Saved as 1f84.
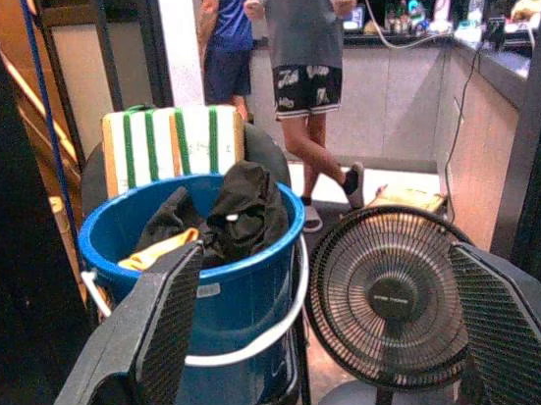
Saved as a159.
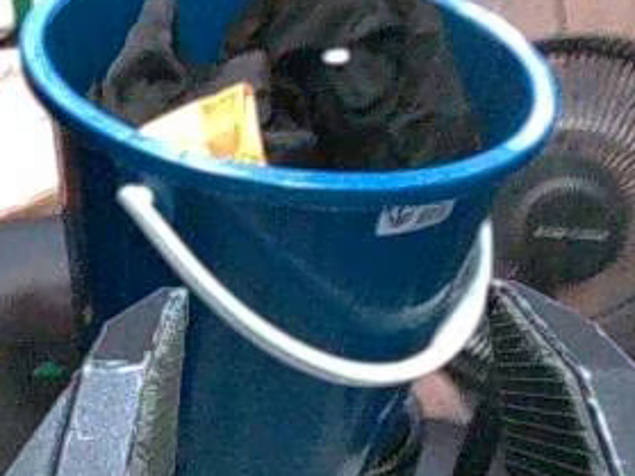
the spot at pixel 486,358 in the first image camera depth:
0.09 m
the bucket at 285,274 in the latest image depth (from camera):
0.45 m
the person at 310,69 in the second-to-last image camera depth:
1.44 m
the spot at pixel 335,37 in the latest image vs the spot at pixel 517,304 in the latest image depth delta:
0.48 m
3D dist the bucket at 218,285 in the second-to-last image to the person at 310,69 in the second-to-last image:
1.18 m
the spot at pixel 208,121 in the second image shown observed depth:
0.56 m
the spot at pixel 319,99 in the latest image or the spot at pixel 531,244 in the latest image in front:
the spot at pixel 319,99 in the latest image
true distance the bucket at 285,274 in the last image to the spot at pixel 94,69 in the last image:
0.23 m
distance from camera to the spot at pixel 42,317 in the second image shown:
0.73 m
